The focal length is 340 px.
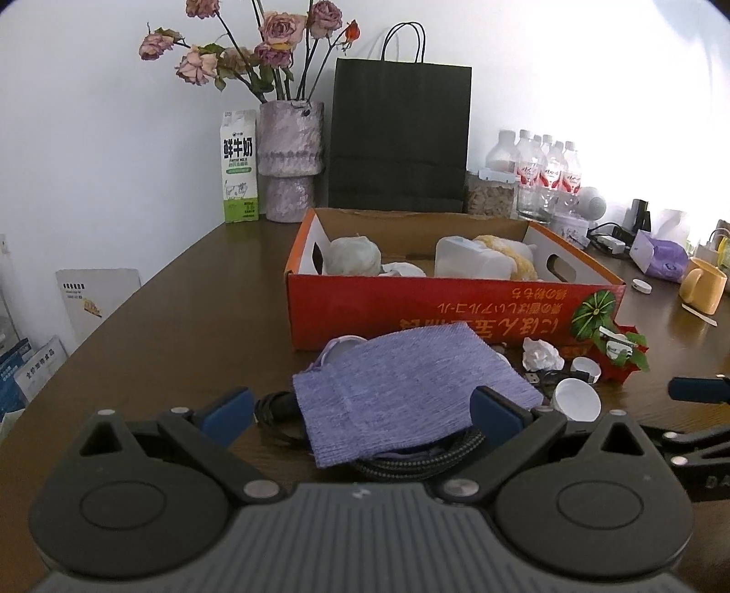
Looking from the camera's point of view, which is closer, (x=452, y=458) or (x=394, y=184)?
(x=452, y=458)

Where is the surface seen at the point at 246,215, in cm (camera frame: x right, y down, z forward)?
(-23.6, -18.2, 65.0)

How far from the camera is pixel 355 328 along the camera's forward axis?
27.1 cm

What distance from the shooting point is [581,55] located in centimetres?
51.4

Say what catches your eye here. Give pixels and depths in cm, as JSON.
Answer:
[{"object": "milk carton", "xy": [238, 167], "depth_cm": 60.2}, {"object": "red box", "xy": [452, 315], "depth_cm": 26.8}]

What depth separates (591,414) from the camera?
19.8 centimetres

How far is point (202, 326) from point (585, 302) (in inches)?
14.62

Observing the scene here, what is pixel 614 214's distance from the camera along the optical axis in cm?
69.7

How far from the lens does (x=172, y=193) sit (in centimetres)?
71.8

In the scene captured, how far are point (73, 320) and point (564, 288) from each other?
1.39 m

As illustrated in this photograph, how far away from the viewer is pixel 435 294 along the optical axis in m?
0.26

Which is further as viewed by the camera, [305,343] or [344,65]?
[344,65]

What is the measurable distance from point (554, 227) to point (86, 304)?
4.438 feet

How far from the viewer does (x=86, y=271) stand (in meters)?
0.82

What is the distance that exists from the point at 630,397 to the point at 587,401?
7.6 cm

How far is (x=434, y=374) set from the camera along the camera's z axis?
197 mm

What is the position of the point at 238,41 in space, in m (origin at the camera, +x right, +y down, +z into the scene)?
(-0.273, -0.582, 0.547)
